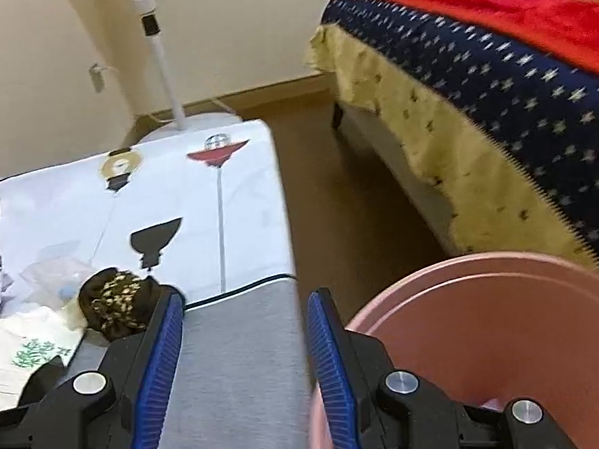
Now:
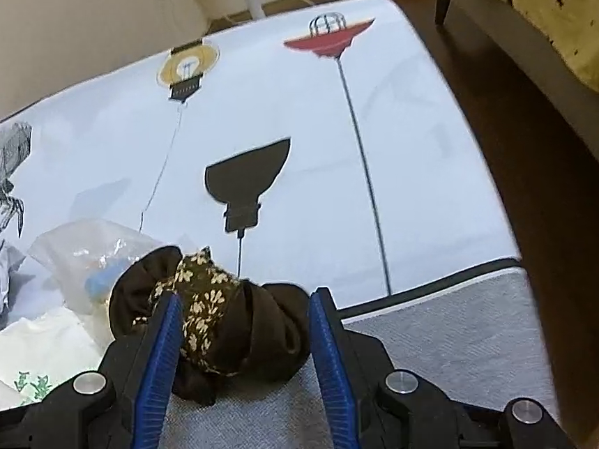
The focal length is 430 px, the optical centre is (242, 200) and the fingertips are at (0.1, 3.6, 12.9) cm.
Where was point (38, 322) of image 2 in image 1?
[29, 313]
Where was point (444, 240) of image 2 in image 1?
[253, 267]
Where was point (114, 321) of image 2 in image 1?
[81, 306]
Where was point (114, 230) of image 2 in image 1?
[75, 264]
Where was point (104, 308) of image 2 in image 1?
[74, 301]
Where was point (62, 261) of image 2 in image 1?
[43, 280]
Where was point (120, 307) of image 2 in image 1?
[83, 297]
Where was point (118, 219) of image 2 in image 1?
[77, 258]
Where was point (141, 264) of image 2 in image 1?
[97, 275]
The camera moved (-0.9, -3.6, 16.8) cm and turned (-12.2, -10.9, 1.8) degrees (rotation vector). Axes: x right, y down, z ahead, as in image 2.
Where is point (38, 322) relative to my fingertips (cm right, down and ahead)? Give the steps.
Same point in image 1: (29, 313)
Lens distortion: too large to triangulate
Depth by eye ≈ 19.8 cm
Right of the camera ≈ -10.5 cm
Down from the camera ≈ 6.3 cm
From the fingertips = (right, down, depth) − fingertips = (-10.5, 6.3, 19.8) − (0.1, 3.6, 12.9) = (-10.6, 2.7, 6.9) cm
Between the fingers? no
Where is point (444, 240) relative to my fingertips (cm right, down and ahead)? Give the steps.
Same point in image 1: (253, 267)
Lens distortion: too large to triangulate
Depth by eye ≈ 15.9 cm
Right of the camera ≈ 8.1 cm
Down from the camera ≈ 1.6 cm
From the fingertips = (right, down, depth) − fingertips = (8.1, 1.6, 15.9) − (0.1, 3.6, 12.9) = (8.0, -2.0, 3.0) cm
Between the fingers? no
